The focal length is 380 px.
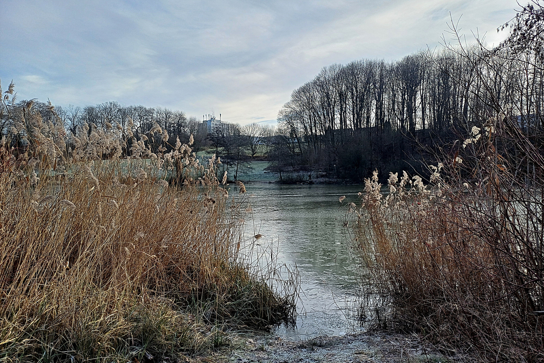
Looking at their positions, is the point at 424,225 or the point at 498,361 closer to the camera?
the point at 498,361

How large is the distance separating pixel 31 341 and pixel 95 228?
100 cm

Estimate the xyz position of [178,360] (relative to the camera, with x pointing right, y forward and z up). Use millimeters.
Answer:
(-671, 2734, -1285)

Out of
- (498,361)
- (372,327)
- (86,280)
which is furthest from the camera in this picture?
(372,327)

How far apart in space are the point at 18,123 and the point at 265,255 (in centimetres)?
397

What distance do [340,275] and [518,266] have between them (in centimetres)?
334

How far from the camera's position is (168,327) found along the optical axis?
9.80 feet

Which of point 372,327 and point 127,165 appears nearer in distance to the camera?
point 372,327

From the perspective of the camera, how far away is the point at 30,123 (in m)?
3.75

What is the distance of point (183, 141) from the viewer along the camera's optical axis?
24859 mm

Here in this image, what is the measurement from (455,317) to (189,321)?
7.14 ft

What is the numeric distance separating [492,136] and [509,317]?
118 centimetres

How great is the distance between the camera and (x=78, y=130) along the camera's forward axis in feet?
15.1

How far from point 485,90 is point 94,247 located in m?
3.23

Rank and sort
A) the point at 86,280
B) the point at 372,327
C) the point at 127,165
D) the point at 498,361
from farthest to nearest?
the point at 127,165
the point at 372,327
the point at 86,280
the point at 498,361

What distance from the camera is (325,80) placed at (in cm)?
4734

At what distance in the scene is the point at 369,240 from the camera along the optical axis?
6.65 m

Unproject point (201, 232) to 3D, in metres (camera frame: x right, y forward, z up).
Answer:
(-0.86, 4.61, -0.62)

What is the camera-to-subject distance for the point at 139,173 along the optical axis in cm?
417

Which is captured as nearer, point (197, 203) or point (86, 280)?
point (86, 280)

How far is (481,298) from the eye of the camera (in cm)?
283

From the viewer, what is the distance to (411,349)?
2971 mm

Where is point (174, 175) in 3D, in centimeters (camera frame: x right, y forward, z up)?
(-136, 530, 8)
